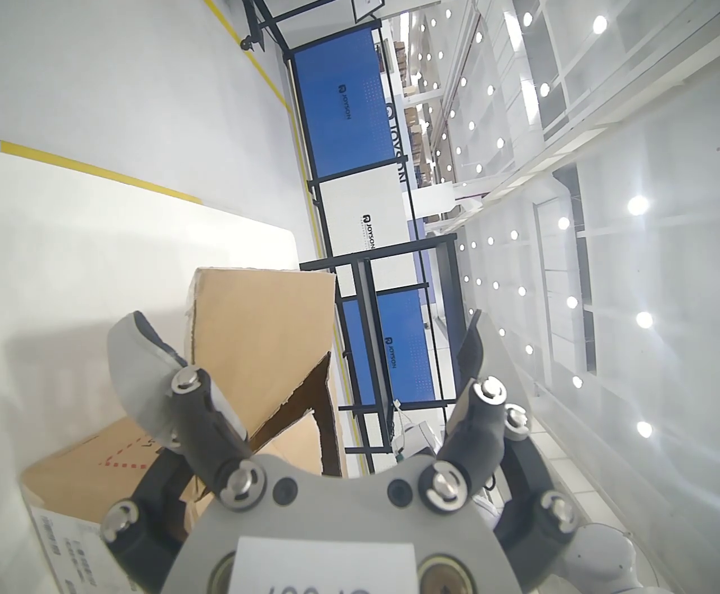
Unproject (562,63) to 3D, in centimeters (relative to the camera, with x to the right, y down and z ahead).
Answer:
(314.0, -343.4, 349.5)

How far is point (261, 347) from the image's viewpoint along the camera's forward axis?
0.186 m

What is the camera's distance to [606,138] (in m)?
3.568

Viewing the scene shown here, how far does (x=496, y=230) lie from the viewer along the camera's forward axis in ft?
18.677

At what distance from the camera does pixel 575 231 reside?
13.568ft

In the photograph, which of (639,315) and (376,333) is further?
(639,315)

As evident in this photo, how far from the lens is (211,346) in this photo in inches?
5.37

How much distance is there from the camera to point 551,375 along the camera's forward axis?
499.3cm

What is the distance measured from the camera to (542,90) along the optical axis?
3.857 meters

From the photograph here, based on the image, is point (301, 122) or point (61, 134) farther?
point (301, 122)

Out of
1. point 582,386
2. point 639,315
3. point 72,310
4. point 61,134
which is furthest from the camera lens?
point 582,386

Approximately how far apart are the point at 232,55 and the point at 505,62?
14.550 feet

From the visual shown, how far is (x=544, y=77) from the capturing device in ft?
12.446

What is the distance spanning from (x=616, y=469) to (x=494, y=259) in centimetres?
420.6

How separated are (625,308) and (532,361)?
81.43 inches

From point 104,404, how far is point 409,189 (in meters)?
3.194

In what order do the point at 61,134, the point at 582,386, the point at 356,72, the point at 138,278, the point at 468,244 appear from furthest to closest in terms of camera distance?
the point at 468,244 → the point at 582,386 → the point at 356,72 → the point at 61,134 → the point at 138,278

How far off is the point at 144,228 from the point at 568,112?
17.990ft

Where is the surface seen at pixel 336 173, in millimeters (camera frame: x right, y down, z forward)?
(-85, -1463, 3049)

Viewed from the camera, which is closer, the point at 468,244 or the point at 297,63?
the point at 297,63

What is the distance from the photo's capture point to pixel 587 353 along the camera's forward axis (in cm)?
431.7

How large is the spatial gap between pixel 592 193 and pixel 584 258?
1.005m

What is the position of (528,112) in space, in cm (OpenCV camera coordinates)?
(288.0, -295.4, 398.4)
